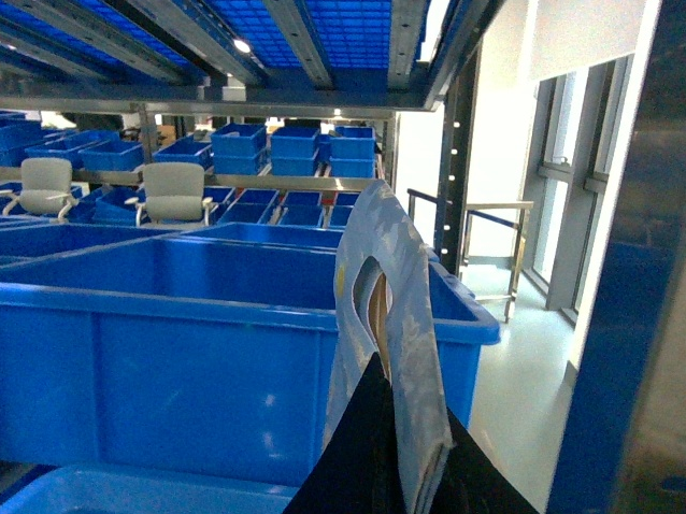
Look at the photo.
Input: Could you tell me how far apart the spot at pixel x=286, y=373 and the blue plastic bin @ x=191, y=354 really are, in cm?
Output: 8.1 cm
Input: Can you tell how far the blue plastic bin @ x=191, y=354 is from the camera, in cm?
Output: 35.9 cm
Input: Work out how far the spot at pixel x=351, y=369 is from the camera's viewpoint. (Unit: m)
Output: 0.119 m
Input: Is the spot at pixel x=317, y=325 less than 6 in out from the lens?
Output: no
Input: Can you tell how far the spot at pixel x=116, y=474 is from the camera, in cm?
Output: 37.4 cm
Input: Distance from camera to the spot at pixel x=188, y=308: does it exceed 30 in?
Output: no
